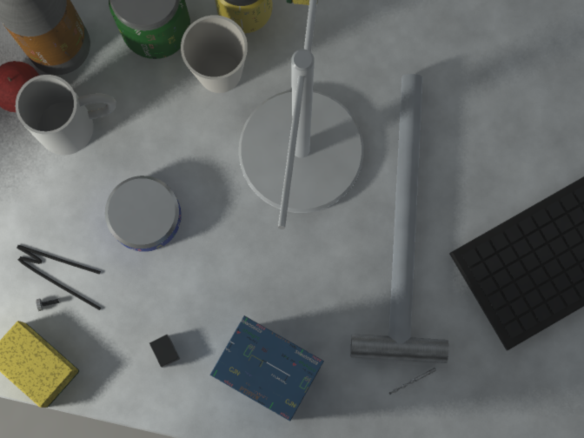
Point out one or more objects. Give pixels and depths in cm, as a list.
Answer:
- sponge (32, 364): 134.6 cm
- block (164, 350): 136.3 cm
- mug (55, 109): 142.5 cm

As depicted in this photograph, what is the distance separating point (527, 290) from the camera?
137.6cm

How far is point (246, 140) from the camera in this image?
4.620ft

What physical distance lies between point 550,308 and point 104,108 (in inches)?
22.21

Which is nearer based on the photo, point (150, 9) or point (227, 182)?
point (150, 9)

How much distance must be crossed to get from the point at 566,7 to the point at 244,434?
0.638 metres

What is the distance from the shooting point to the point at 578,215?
4.560 ft

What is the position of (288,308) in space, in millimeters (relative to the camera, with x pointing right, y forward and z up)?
(-5, 1391, -104)

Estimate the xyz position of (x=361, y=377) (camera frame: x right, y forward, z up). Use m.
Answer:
(0.079, 1.379, -0.182)

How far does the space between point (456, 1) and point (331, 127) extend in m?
0.221

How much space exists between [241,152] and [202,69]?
11.3 centimetres

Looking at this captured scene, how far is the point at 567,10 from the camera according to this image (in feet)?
4.744

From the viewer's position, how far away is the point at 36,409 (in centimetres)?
218.9

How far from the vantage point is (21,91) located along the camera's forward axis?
51.97 inches

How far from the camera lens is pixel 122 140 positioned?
1.423m

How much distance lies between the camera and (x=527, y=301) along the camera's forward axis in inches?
54.23
